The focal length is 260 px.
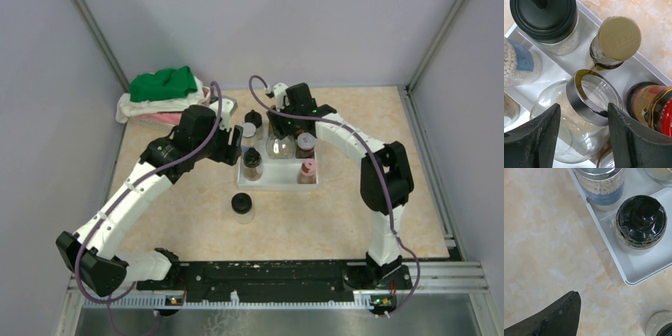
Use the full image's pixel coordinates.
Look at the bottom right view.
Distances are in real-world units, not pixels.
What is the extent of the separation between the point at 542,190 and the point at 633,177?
146 mm

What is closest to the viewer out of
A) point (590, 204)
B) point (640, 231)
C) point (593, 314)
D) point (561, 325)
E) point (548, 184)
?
point (561, 325)

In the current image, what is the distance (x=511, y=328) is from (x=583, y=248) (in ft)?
1.034

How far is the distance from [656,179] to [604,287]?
0.580 feet

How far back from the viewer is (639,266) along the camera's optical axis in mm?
393

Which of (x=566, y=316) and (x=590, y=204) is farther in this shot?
(x=590, y=204)

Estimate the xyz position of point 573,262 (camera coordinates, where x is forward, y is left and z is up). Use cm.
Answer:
(40.7, 2.1, -1.7)

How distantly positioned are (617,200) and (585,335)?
0.686ft

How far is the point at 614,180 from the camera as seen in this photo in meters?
0.273

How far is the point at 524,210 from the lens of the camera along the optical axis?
42.3cm

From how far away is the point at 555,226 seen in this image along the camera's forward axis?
0.416 meters

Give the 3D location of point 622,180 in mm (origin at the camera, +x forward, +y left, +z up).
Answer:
(290, -39, 81)

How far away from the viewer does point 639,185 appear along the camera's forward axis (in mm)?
403

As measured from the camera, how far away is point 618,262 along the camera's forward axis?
397mm

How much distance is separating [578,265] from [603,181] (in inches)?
6.62

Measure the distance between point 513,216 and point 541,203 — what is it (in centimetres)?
4.8

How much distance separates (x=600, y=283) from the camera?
399mm

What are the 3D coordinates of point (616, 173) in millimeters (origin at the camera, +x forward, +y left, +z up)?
(261, -30, 80)

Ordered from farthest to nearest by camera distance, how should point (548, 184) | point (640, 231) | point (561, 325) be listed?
point (548, 184) → point (640, 231) → point (561, 325)

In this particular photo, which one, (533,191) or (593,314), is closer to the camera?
(593,314)

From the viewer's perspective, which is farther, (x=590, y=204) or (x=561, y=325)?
(x=590, y=204)

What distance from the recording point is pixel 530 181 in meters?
0.427

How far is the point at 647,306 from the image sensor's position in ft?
1.270
